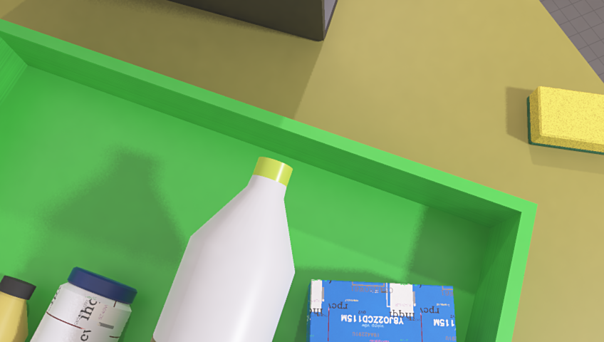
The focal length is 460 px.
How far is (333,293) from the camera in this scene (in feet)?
1.343

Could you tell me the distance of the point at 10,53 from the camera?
0.519 meters

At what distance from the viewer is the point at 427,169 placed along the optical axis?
0.445 meters

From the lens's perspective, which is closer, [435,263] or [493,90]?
[435,263]

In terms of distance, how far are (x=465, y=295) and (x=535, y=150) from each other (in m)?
0.196

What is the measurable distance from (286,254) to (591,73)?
48.0cm

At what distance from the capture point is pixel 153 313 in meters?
0.460

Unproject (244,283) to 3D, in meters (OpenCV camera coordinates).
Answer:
(-0.040, 0.079, 0.321)

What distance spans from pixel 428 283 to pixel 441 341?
87mm

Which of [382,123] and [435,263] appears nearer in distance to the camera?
[435,263]

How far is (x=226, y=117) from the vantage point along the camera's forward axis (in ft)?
1.572

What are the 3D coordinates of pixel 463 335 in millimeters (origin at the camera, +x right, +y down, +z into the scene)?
(164, 167, 463)

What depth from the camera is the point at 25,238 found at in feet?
1.579

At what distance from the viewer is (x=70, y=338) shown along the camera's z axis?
387 millimetres

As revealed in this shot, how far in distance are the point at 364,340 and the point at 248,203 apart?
16.2 centimetres

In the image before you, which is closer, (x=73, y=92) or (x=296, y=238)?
(x=296, y=238)

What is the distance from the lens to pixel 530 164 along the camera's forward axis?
0.532m

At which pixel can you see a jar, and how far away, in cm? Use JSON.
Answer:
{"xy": [86, 310], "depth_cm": 39.6}
